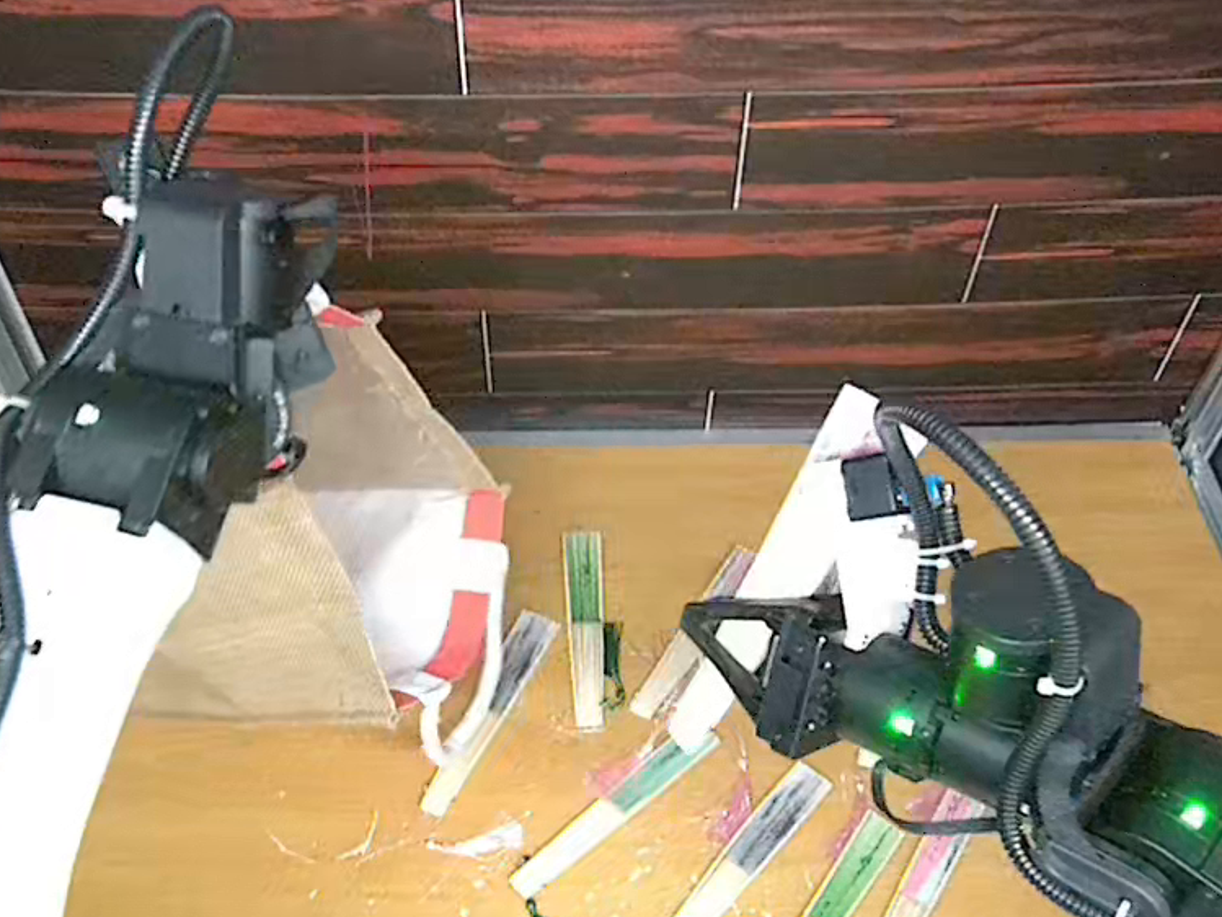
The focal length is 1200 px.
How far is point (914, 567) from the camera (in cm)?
56.1
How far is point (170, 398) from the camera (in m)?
0.480
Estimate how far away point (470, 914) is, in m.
0.907
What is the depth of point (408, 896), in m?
0.911
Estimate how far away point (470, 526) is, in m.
0.890
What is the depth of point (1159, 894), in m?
0.462
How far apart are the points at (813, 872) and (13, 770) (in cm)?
64.0
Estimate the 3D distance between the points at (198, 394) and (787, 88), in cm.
63.4
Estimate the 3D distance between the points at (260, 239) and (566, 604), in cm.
60.6
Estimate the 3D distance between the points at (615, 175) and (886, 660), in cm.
58.3
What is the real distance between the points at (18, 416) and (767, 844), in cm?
64.2
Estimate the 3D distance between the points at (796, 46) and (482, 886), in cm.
68.7
